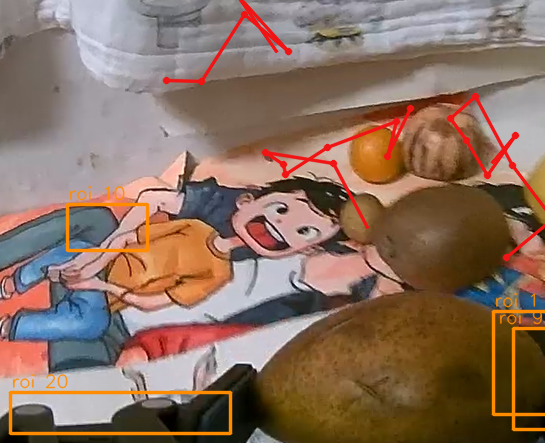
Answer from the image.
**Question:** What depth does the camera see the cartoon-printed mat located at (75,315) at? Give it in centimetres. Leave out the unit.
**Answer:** 29.1

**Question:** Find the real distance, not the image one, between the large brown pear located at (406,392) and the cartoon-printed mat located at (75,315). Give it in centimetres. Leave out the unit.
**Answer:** 21.7

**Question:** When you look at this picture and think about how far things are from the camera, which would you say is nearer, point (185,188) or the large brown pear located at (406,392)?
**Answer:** large brown pear located at (406,392)

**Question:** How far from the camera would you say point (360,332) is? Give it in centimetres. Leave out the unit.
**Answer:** 13.1

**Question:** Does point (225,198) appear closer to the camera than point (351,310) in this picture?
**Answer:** Nope.

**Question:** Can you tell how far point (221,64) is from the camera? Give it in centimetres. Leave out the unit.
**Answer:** 29.0

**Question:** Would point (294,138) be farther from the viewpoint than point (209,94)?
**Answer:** Yep.

